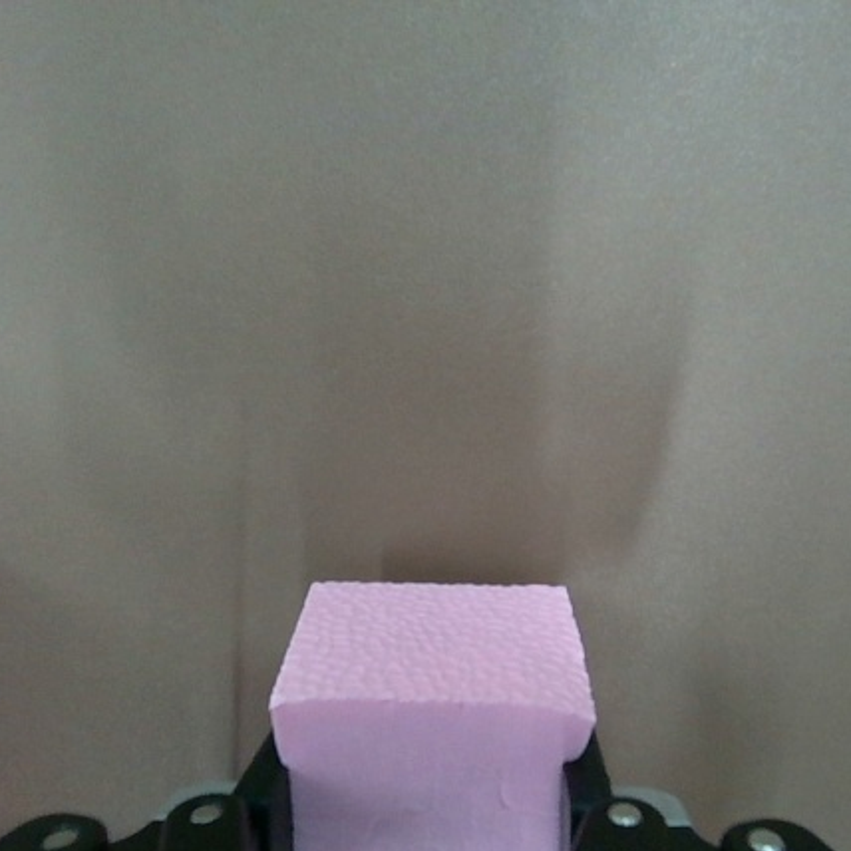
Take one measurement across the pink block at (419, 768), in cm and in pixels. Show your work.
Actual size ≈ 4.8 cm
Edge pixels: (289, 768), (561, 768)
Size in the image = 561 - 289 = 272 px
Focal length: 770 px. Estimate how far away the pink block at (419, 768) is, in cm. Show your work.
Distance from the camera = focal length × actual size / size in the image = 770 × 4.8 / 272 = 13.6 cm
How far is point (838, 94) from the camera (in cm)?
16.4
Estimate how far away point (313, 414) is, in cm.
18.4
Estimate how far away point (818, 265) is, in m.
0.172
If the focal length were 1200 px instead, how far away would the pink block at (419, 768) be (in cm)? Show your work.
Distance from the camera = focal length × actual size / size in the image = 1200 × 4.8 / 272 = 21.2 cm
